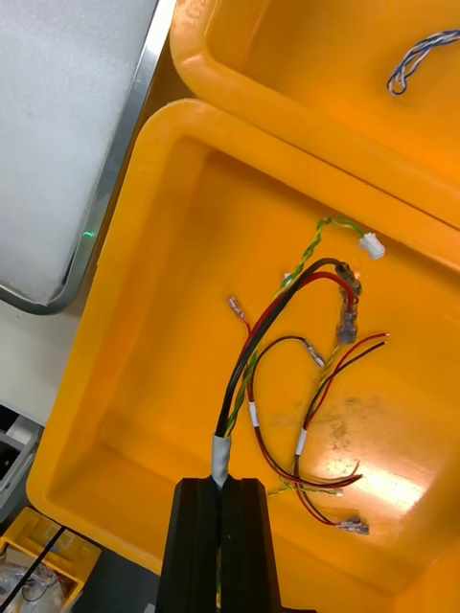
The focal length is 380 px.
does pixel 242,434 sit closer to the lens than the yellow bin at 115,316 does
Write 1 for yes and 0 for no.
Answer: 0
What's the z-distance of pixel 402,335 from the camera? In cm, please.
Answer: 24.7
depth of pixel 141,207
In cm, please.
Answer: 18.2
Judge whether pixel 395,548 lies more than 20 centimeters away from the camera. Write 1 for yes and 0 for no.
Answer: 1
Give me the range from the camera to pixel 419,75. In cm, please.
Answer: 19.4
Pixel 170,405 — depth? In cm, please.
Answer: 30.5
